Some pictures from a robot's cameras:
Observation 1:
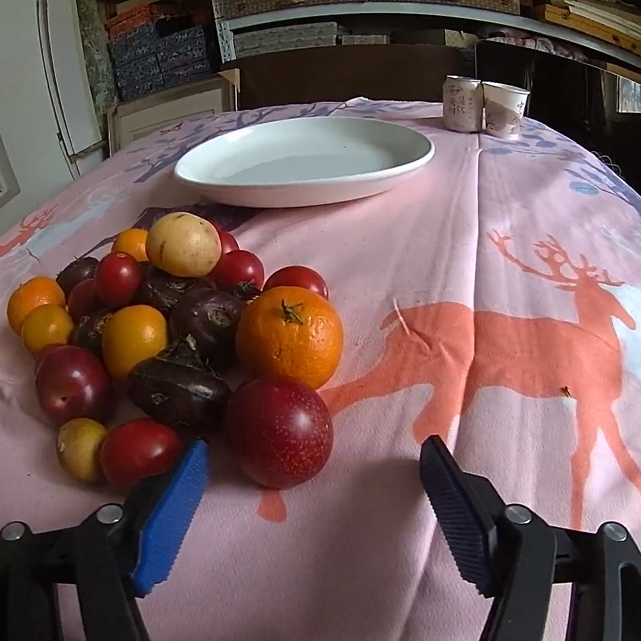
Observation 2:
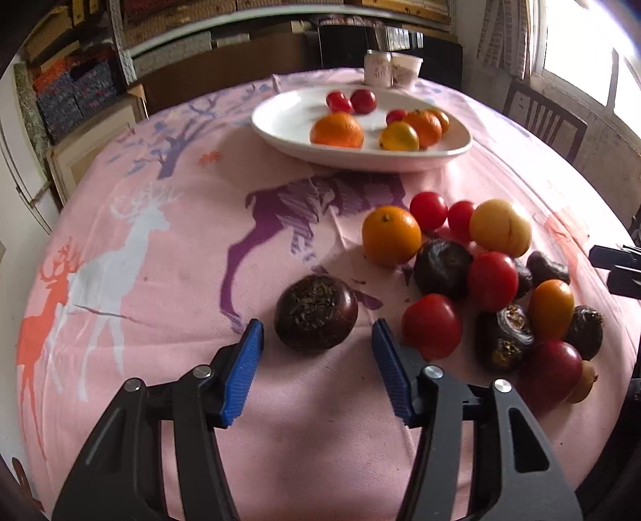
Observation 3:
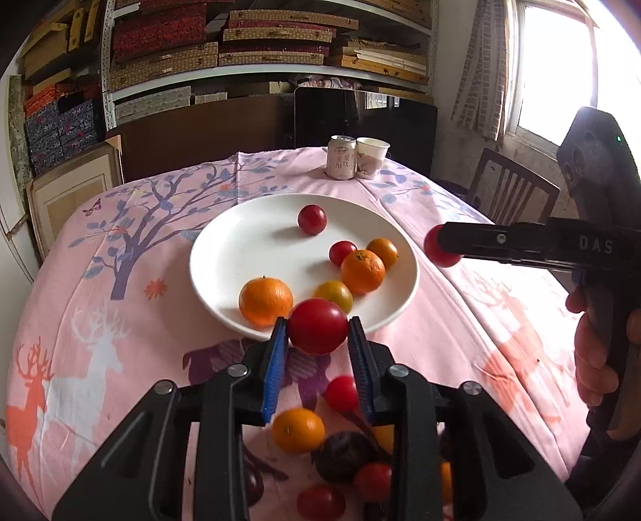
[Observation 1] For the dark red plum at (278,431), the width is 0.035 meters.
